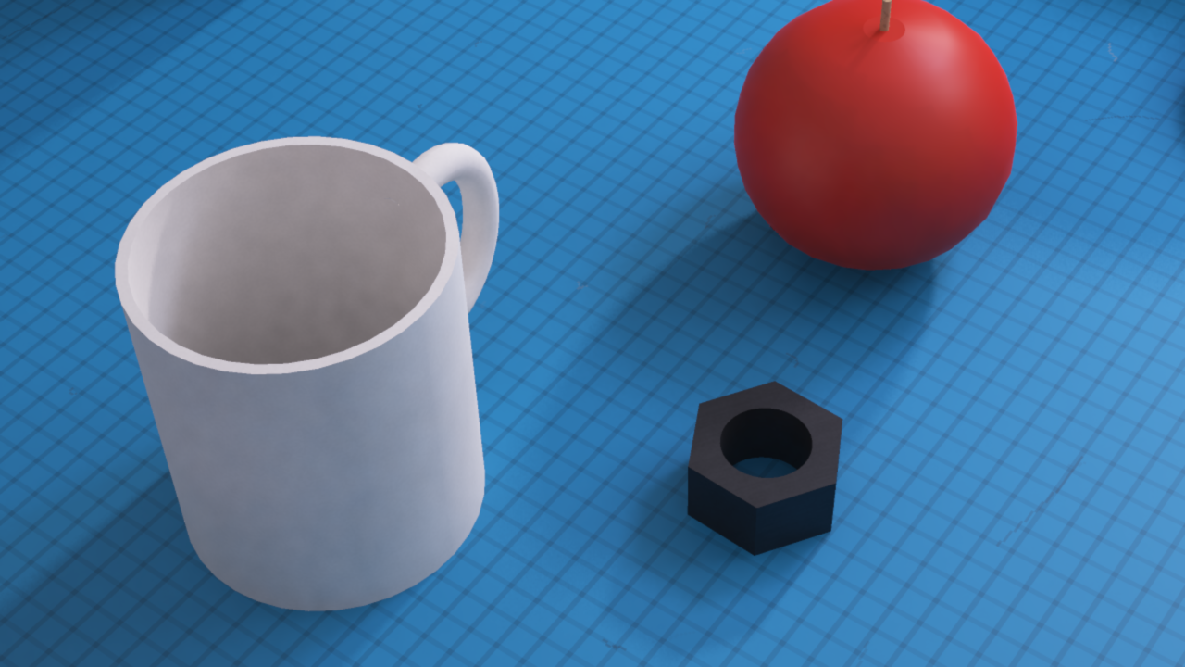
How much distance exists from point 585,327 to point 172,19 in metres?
0.212

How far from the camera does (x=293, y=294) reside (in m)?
0.528

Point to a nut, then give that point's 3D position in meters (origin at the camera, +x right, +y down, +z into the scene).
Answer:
(764,434), at (0.047, 0.028, 0.526)

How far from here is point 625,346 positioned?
0.563 m

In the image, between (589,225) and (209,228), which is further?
(589,225)

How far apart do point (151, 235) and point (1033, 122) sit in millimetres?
296

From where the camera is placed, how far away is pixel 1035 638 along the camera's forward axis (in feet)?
1.604

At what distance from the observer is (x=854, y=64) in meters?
0.534

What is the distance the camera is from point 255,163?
492mm

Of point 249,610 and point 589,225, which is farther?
point 589,225

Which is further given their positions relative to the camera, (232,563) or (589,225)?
(589,225)

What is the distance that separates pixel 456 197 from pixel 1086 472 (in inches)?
8.34

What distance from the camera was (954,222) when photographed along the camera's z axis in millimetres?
545

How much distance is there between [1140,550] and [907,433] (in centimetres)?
7.0

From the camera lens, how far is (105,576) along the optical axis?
1.676ft

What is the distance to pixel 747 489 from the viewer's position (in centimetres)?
49.9

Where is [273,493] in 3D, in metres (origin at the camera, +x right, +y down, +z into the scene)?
(-0.077, 0.039, 0.467)

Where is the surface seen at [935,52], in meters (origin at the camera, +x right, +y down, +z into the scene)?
(0.095, -0.078, 0.536)
